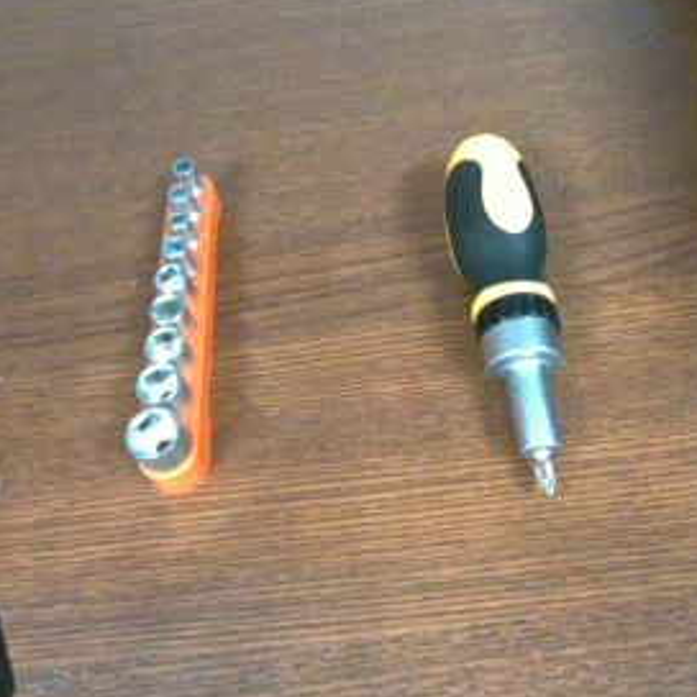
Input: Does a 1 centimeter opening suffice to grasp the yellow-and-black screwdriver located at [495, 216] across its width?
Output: no
